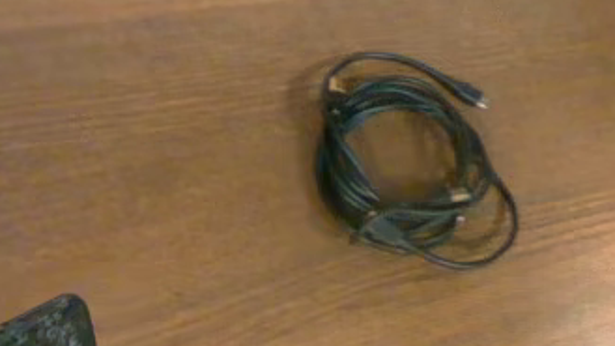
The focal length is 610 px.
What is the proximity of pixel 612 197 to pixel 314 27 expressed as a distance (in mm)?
305

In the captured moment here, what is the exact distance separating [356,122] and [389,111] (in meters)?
0.04

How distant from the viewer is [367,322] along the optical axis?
44.2cm

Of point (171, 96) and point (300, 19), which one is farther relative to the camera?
point (300, 19)

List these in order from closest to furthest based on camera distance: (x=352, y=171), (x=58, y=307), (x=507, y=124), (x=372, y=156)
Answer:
(x=58, y=307) → (x=352, y=171) → (x=372, y=156) → (x=507, y=124)

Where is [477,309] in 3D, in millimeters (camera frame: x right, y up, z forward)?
(129, -104, 456)

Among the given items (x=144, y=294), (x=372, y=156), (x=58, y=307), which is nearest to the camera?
(x=58, y=307)

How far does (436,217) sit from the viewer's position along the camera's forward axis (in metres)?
0.45

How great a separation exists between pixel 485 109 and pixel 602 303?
190 millimetres

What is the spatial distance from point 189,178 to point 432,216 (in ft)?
0.59

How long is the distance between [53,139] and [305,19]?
8.72 inches

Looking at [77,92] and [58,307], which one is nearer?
[58,307]

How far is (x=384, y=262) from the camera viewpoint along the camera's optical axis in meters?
0.46

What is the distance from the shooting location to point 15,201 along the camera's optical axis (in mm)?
441

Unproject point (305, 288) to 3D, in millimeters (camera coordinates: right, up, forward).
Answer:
(0, -82, 445)

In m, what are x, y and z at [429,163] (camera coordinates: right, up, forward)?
(0.101, 0.008, 0.497)

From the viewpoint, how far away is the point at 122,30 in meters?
0.50

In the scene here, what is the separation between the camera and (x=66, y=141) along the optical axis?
46.1 centimetres

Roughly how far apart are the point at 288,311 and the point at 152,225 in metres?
0.11

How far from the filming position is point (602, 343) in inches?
18.09

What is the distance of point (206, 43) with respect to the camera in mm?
509

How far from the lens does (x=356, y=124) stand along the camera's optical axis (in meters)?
0.49

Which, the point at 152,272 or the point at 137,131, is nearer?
the point at 152,272
